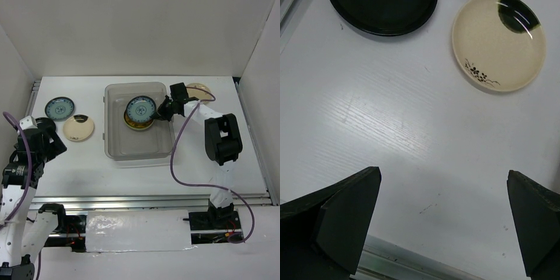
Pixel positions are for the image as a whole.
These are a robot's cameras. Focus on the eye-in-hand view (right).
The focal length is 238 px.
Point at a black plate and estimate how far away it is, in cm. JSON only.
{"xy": [383, 9], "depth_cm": 32.7}
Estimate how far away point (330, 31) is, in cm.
31.7
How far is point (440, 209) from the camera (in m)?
0.34
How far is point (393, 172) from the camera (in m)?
0.33
